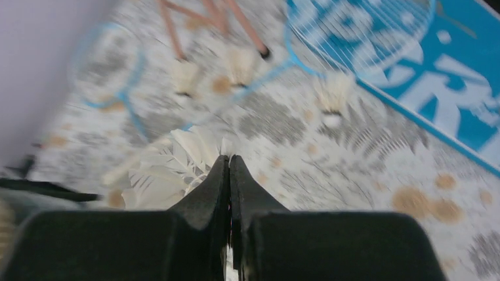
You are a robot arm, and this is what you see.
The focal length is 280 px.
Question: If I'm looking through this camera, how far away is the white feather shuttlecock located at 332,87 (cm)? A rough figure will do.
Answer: 43 cm

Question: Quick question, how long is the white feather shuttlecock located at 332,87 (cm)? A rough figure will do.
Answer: 7 cm

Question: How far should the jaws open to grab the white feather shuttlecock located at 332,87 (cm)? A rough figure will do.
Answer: 5 cm

